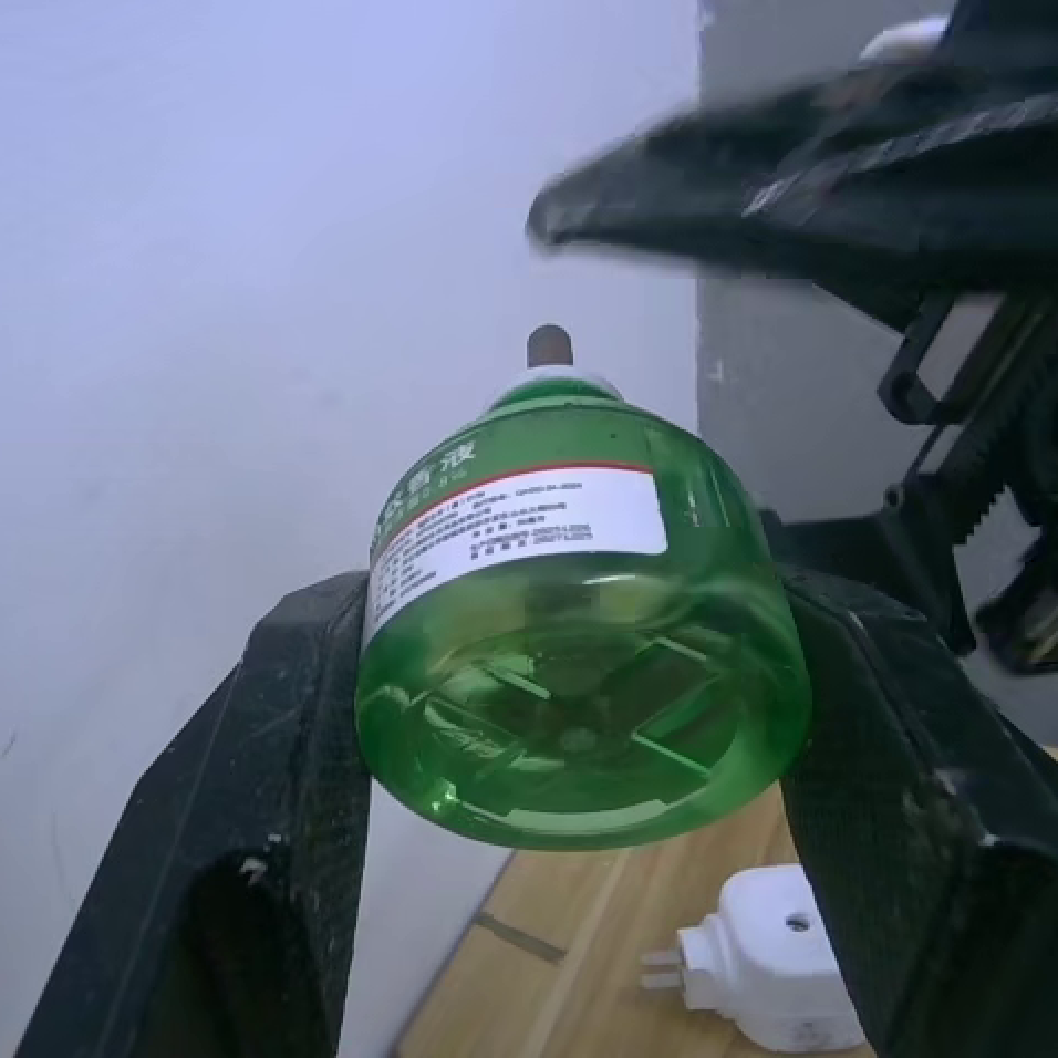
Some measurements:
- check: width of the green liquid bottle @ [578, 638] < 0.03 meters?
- no
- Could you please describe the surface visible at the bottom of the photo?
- It is a light brown surface with a wood-like look.
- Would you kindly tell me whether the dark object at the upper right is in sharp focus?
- No, it looks blurry
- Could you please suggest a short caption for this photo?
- Robot gripper holding a green bottle
